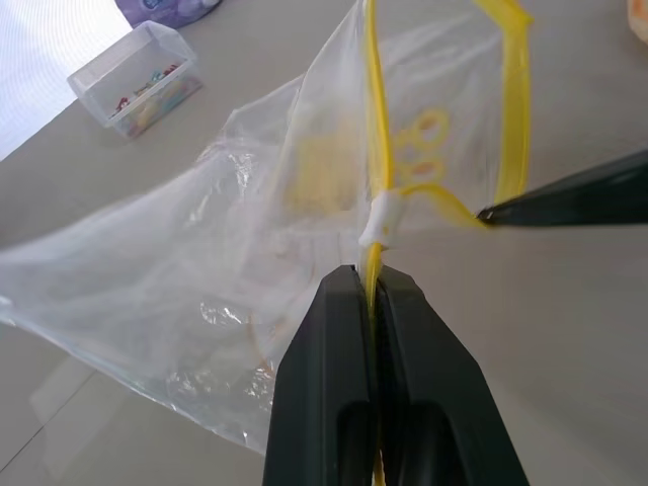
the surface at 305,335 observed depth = 7.1 cm
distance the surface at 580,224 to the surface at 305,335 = 8.4 cm
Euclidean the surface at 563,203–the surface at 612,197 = 1.1 cm
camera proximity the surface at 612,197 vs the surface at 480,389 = the surface at 480,389
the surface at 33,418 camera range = 23.2 cm
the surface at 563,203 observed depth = 11.0 cm
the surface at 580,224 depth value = 10.8 cm
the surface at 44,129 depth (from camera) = 57.8 cm
